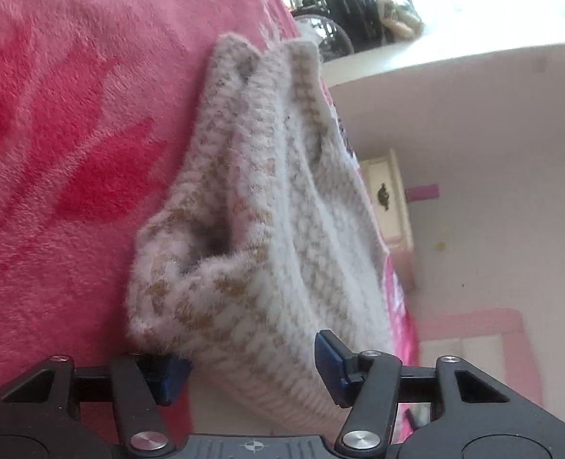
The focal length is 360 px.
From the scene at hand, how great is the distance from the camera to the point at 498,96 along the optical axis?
4.873 feet

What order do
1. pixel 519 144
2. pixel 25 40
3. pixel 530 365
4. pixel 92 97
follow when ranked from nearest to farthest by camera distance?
pixel 25 40 → pixel 92 97 → pixel 530 365 → pixel 519 144

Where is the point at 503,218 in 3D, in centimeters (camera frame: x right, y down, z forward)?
(120.4, -8.1, 170.0)

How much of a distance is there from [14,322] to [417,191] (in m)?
1.65

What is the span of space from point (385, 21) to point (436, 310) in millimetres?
1485

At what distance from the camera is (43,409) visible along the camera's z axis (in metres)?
0.06

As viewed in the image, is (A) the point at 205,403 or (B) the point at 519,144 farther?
(B) the point at 519,144

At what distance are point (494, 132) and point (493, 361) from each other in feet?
3.75

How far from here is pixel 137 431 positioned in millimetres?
59

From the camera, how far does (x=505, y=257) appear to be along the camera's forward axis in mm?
1580

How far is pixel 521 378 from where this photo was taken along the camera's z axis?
1.20 m

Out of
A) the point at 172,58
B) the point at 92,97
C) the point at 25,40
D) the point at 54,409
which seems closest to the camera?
the point at 54,409

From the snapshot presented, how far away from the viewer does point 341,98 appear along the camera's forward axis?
1.62m

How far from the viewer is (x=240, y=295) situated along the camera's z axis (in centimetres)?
11.4

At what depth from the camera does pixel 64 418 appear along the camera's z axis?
5.7 cm

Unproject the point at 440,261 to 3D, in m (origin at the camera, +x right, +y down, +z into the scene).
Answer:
(0.818, 0.155, 1.732)

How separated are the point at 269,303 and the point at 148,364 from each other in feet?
0.15

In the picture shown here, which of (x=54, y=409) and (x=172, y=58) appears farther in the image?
(x=172, y=58)

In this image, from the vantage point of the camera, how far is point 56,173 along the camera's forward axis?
0.367 feet

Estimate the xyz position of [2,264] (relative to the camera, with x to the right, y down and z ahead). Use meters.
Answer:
(-0.085, 0.009, 0.085)

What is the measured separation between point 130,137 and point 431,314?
1.65 m

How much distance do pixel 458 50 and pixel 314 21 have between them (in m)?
0.79

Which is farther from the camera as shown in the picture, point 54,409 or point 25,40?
point 25,40
